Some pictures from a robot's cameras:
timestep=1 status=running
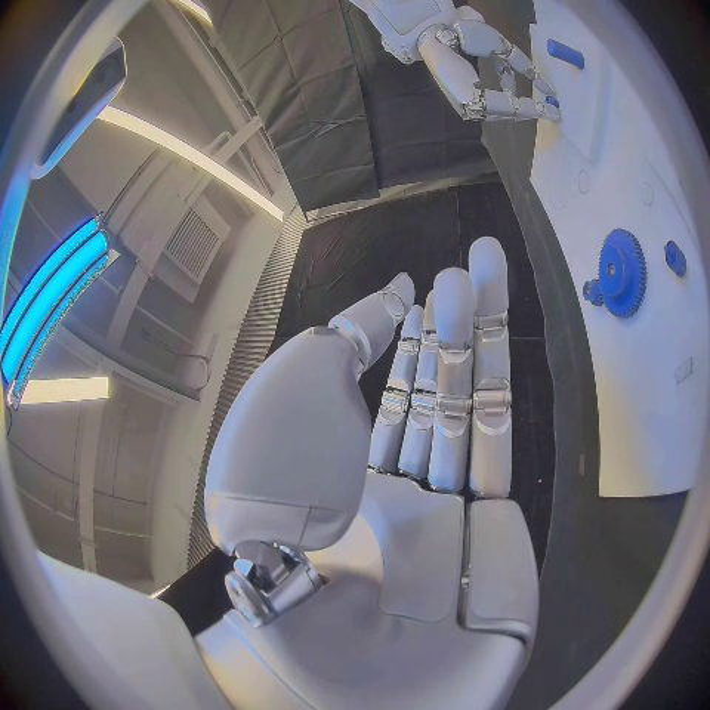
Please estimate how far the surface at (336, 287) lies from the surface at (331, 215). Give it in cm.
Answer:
67 centimetres
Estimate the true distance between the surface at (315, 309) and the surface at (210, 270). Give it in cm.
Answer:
140 centimetres
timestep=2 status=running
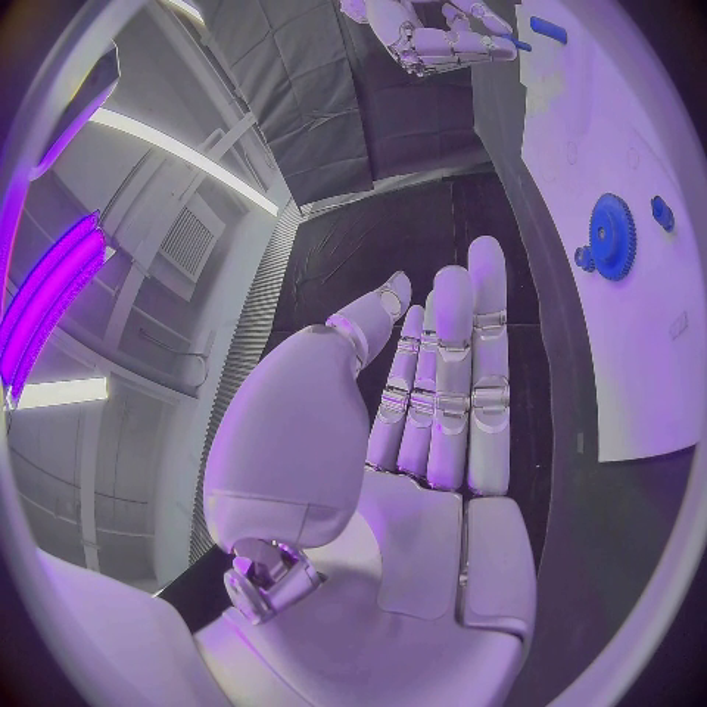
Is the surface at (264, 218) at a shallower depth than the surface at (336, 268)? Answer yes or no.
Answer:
no
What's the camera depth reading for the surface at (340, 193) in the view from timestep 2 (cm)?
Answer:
128 centimetres
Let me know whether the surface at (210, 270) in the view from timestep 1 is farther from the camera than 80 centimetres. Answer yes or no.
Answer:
yes
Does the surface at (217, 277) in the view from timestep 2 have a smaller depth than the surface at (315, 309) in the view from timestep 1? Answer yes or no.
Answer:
no
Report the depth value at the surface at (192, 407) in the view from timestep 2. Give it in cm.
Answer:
122 centimetres
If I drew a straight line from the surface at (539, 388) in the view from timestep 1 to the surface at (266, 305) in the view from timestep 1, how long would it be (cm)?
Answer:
156 centimetres
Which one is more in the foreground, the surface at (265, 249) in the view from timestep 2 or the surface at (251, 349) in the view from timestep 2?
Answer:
the surface at (251, 349) in the view from timestep 2
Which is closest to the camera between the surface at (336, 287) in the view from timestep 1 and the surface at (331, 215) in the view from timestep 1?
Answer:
the surface at (336, 287) in the view from timestep 1
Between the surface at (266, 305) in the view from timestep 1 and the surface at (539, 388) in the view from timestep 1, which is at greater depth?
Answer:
the surface at (266, 305) in the view from timestep 1
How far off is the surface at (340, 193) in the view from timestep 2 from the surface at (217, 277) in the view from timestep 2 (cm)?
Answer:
135 centimetres
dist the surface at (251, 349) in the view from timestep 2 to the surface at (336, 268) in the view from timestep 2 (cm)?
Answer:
68 centimetres
